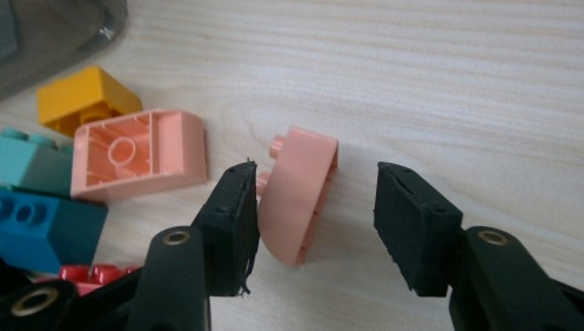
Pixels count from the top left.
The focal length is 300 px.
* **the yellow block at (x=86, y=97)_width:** 2.2 cm
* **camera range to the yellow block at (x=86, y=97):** 13.2 cm
